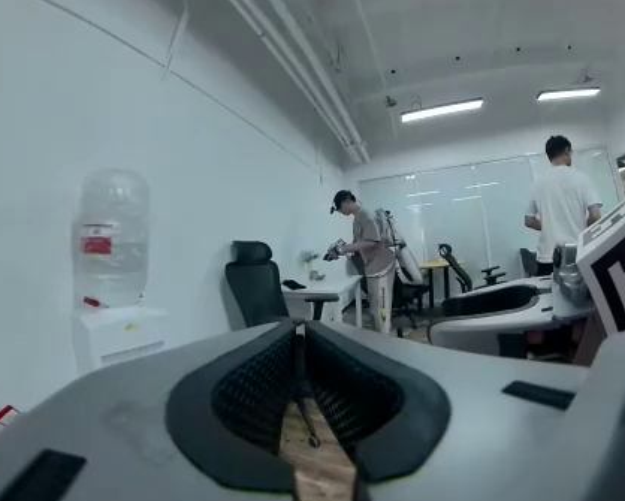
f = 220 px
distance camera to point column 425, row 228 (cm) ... 372.3
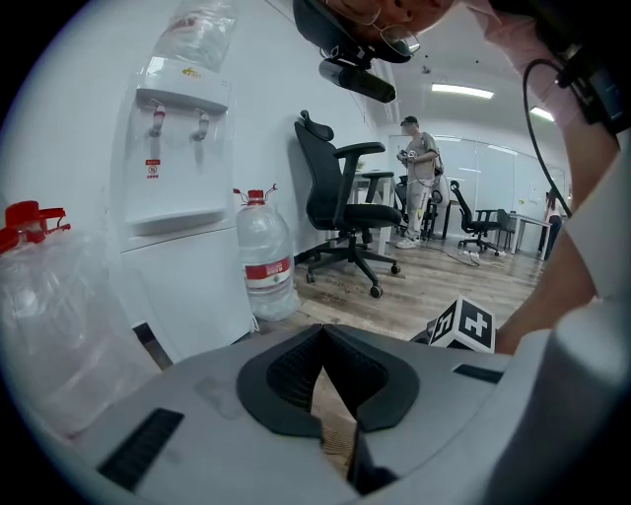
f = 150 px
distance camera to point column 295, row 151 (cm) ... 88.6
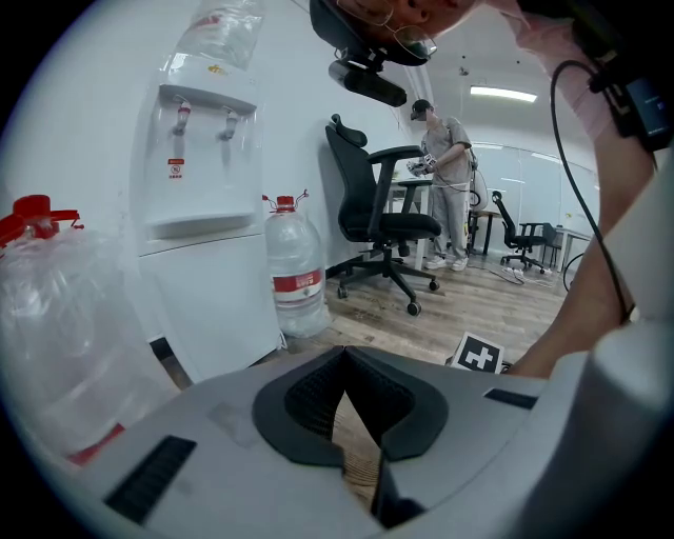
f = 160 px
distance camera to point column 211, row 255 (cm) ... 28.0
